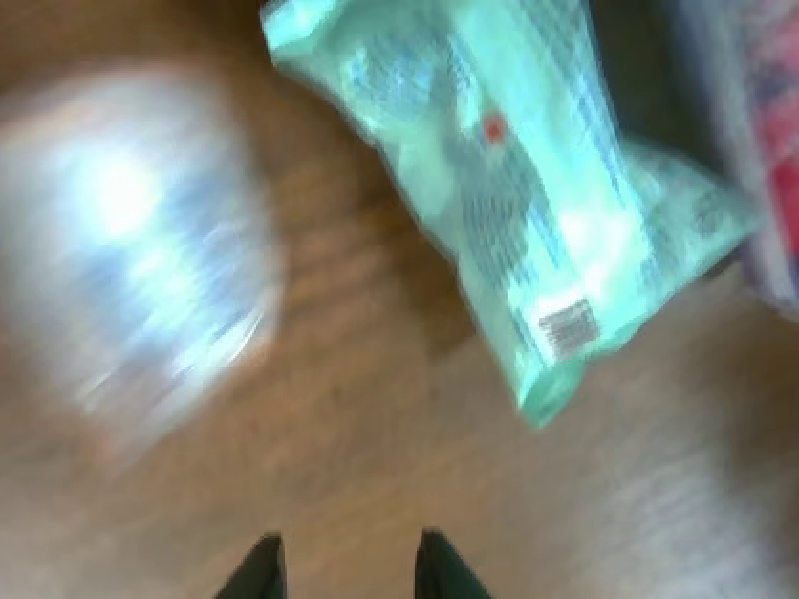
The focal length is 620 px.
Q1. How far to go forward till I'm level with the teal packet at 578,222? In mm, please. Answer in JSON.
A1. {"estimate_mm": 64}

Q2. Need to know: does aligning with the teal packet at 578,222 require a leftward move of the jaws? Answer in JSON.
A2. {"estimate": false}

